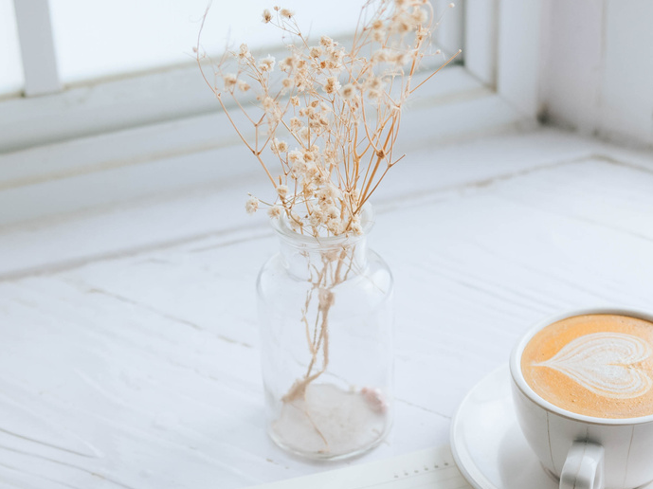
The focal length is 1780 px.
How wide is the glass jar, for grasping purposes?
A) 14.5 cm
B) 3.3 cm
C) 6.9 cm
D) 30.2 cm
C
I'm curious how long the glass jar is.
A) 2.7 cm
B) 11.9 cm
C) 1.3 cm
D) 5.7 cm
B
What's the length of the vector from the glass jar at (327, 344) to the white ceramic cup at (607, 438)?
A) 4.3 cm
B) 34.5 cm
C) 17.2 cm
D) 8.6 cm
C
